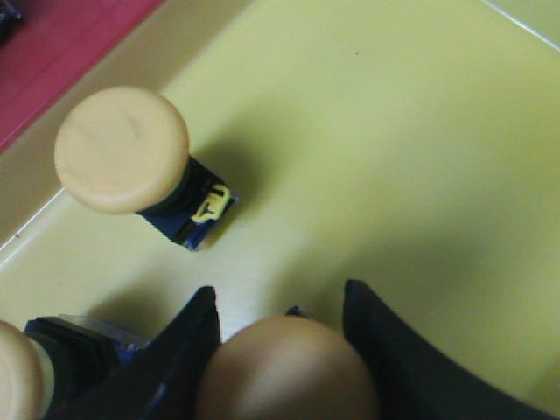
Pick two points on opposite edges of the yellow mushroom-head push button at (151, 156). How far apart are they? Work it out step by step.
Physical size ≈ 3.3 cm
Edge pixels: (106, 212), (182, 120)
Apparent size = √((182 − 106)² + (212 − 120)²) = 119 px
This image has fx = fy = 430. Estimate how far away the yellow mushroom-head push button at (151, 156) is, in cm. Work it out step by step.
Distance from the camera = focal length × physical size ÷ apparent size = 430 × 3.3 ÷ 119 = 11.9 cm
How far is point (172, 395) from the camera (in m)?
0.072
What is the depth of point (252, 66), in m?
0.209
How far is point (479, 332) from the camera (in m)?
0.168
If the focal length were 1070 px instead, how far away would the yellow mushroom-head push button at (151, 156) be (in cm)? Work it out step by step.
Distance from the camera = focal length × physical size ÷ apparent size = 1070 × 3.3 ÷ 119 = 29.7 cm
